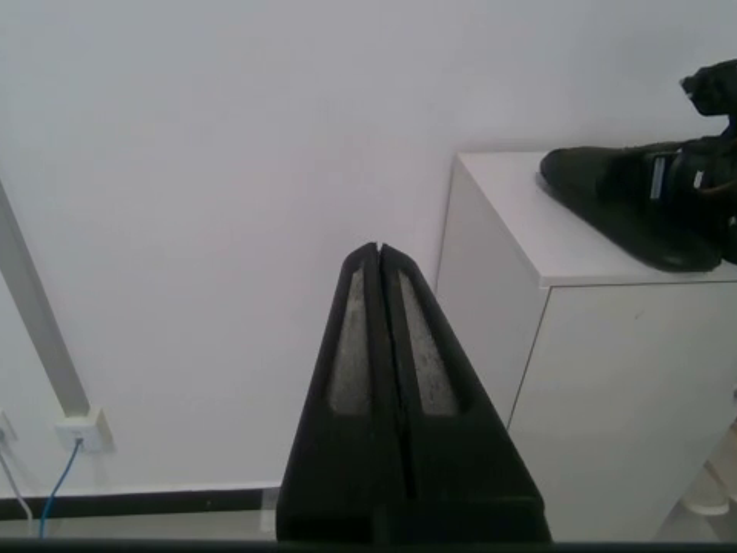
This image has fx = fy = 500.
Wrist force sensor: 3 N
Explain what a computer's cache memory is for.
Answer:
Cache memory keeps frequently used data close to the processor so that it can be fetched faster.
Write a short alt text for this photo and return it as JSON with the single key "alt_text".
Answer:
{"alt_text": "A black robot gripper in front of a plain white wall, with a white cabinet holding a dark object on the right."}
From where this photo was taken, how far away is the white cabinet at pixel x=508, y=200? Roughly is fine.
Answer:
413 mm
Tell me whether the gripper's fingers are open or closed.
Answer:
The gripper's fingers are closed together.
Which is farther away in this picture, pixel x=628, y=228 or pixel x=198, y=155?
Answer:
Pixel x=198, y=155
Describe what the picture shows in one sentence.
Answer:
A black gripper points towards a pale wall, with a dark object on top of a white cabinet to the right and cables plugged into a wall socket at the lower left.
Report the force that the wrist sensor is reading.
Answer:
3 N
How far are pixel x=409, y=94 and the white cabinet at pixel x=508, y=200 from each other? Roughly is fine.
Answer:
145 mm
